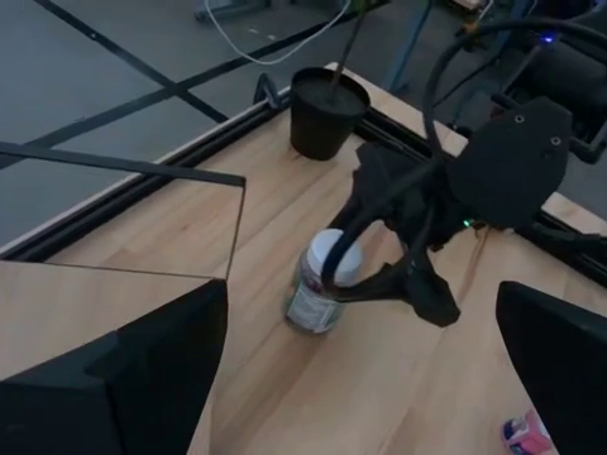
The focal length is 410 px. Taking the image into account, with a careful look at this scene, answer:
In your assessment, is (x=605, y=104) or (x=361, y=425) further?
(x=361, y=425)

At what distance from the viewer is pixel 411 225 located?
300mm

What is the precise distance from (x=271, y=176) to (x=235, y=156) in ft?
0.198

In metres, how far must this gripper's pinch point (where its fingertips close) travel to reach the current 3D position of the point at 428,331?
0.410

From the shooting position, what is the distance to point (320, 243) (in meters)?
0.382

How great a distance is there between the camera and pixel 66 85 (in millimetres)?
1920

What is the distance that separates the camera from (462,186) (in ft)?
0.827

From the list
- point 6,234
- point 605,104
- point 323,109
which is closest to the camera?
point 605,104

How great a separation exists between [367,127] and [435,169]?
45.4cm

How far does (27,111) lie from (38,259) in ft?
5.476

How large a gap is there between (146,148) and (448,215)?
5.603 ft

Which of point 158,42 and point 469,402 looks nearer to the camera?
point 469,402

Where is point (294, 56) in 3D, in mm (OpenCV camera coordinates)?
(-56, -1092, 2619)

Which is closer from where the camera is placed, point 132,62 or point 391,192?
point 391,192

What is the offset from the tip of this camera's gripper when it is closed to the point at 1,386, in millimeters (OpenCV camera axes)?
(-47, -4, -66)

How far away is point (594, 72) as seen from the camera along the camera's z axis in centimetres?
26.6

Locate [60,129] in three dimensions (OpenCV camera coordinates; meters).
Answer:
(-0.992, -0.401, 1.735)

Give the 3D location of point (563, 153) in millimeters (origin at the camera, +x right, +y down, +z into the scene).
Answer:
(150, -43, 225)

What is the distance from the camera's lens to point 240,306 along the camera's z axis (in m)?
0.446

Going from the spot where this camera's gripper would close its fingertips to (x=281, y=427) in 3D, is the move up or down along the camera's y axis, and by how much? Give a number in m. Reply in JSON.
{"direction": "down", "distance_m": 0.165}

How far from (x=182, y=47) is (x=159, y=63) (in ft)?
0.746

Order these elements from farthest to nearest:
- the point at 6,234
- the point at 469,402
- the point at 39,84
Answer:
the point at 39,84
the point at 6,234
the point at 469,402

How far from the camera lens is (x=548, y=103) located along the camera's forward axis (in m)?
0.225

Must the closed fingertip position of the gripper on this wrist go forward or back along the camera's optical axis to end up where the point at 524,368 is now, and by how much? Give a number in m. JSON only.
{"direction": "back", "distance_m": 0.018}

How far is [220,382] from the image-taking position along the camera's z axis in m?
0.390

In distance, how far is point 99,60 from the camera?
6.885 feet

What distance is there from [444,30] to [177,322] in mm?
3751
